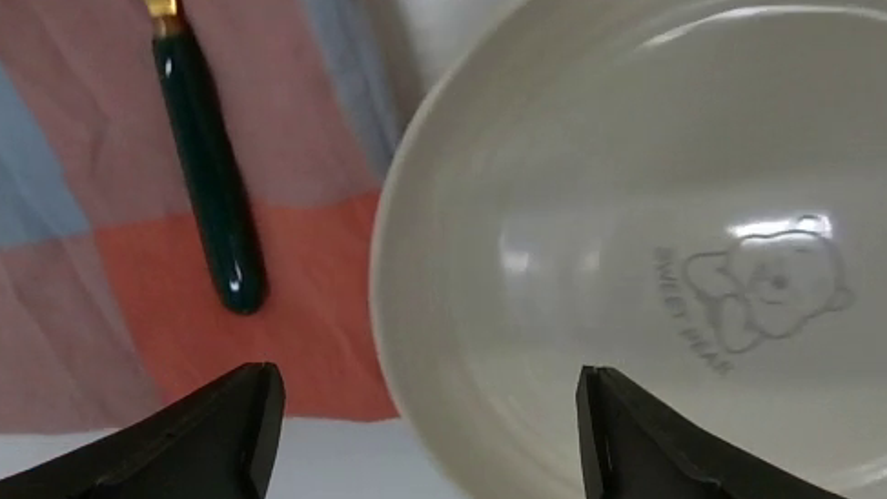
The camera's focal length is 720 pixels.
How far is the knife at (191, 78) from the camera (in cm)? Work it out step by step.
Actual size ≈ 1.3 cm
Opposite edges: (161, 88), (210, 72)
Size in the image = √((210 − 161)² + (88 − 72)²) = 52 px
Depth = focal length × actual size ÷ size in the image = 720 × 1.3 ÷ 52 = 18.0 cm
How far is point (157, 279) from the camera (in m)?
0.216
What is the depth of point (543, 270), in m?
0.200
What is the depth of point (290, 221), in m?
0.193
